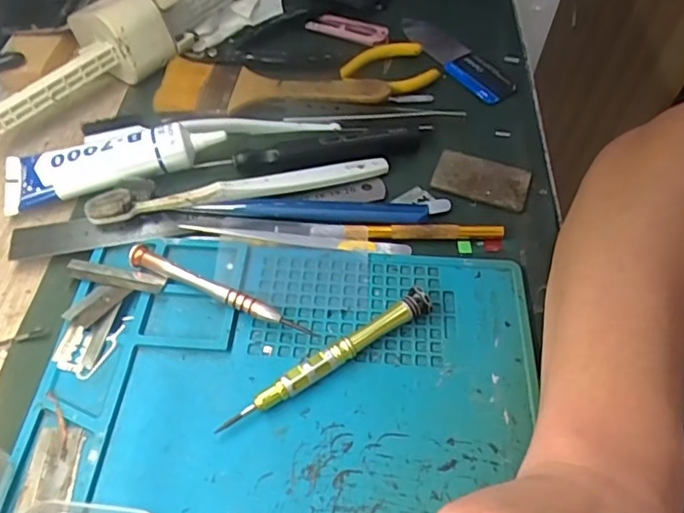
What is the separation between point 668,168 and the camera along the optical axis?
0.291 metres

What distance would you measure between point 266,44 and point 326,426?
0.317m

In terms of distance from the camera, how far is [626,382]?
224 millimetres

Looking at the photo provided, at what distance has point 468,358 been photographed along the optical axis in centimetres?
28.9

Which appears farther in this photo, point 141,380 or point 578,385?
point 141,380

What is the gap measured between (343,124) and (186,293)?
16.4 cm

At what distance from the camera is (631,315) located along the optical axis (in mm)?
244

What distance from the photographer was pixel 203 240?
32.6 centimetres

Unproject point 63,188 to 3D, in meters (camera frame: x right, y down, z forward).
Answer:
(-0.170, -0.042, 0.337)

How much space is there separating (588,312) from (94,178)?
288 millimetres

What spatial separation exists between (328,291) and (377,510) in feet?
0.383

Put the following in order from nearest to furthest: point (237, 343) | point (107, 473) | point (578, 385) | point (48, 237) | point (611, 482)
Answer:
point (611, 482) → point (578, 385) → point (107, 473) → point (237, 343) → point (48, 237)

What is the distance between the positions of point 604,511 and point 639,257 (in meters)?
0.130

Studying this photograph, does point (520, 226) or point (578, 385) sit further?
point (520, 226)

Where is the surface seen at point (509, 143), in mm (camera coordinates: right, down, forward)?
(118, -80, 388)

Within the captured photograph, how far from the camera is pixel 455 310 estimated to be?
30.8cm

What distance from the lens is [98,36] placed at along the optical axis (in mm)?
396

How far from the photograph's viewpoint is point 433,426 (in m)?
0.269

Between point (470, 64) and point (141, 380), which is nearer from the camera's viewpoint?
point (141, 380)

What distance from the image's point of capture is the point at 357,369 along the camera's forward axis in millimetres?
286

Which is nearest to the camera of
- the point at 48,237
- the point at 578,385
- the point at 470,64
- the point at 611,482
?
the point at 611,482

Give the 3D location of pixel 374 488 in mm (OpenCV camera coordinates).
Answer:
(15, 106, 253)

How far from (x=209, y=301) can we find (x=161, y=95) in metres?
0.178
